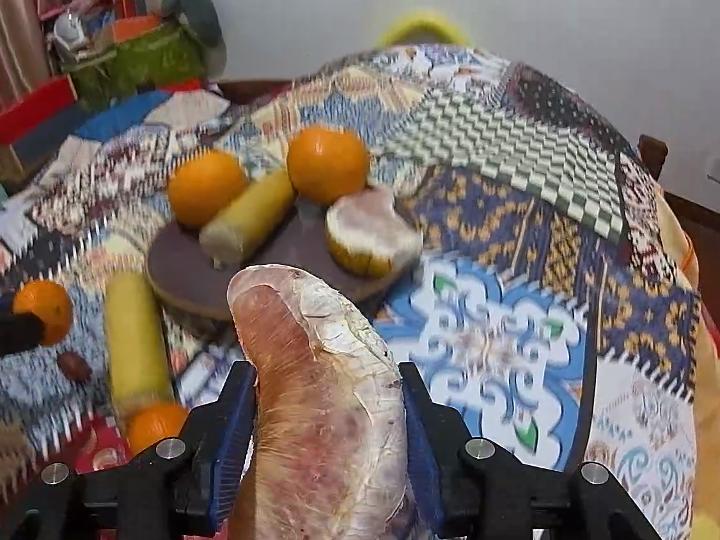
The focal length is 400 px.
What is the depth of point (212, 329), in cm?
24.2
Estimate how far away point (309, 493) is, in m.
0.086
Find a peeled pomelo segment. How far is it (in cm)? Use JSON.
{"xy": [323, 485], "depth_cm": 8.5}
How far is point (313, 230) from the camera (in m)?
0.299
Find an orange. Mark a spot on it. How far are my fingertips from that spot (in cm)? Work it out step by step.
Where the fingertips would meet: at (323, 387), depth ≈ 12.9 cm
Orange: at (326, 161), depth ≈ 29.2 cm
Forward = object depth − fingertip depth = 29.2 − 12.9 = 16.3 cm
Right of the fingertips ≈ 0.4 cm
Down from the fingertips ≈ -12.5 cm
Straight-line distance = √(forward² + right² + down²) = √(16.3² + 0.4² + (-12.5)²) = 20.5 cm
